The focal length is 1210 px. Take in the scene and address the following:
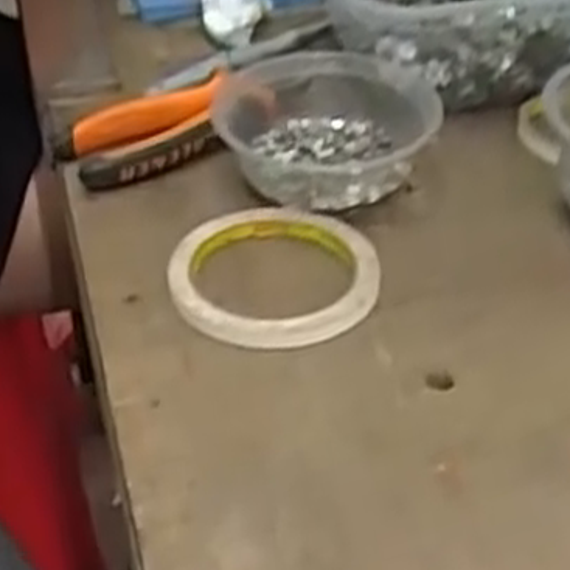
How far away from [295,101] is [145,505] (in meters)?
0.29

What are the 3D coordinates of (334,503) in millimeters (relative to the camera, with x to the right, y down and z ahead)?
(19, 84, 462)

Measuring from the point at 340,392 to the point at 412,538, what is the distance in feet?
0.26

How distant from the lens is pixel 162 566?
44.6 cm

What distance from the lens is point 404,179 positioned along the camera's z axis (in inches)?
24.66

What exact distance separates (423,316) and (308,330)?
0.06m

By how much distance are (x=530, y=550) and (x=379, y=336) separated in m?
0.13

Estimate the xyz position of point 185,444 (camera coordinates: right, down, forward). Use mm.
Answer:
(-41, 65, 494)

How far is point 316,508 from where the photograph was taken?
18.05 inches

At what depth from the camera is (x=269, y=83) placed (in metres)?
0.66

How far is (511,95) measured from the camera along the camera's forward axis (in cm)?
69.1

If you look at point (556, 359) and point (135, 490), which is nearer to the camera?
point (135, 490)

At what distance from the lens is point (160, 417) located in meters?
0.50

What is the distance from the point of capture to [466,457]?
0.48 meters

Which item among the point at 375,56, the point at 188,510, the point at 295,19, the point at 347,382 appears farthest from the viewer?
the point at 295,19

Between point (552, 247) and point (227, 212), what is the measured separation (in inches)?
6.34

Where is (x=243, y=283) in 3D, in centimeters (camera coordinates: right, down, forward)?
(-2.0, -0.1, 56.8)

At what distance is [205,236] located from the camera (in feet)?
1.92

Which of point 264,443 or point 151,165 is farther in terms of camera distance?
point 151,165

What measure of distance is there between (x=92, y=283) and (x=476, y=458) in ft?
0.68

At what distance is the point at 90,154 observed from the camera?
63.6 centimetres

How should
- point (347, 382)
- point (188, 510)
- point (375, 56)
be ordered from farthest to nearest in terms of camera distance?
point (375, 56) → point (347, 382) → point (188, 510)
